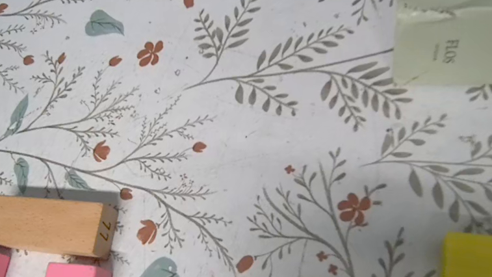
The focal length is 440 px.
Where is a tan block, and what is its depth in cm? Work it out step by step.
Position in the image: (64, 227)
Endpoints: (45, 251), (50, 199)
Apparent size = sqrt((50 - 45)**2 + (251 - 199)**2) = 52 px
Real size ~ 2.5 cm
Distance = focal length * real size / apparent size = 440 * 2.5 / 52 = 21.2 cm
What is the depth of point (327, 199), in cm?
18.9
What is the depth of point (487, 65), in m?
0.170
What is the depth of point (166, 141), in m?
0.230
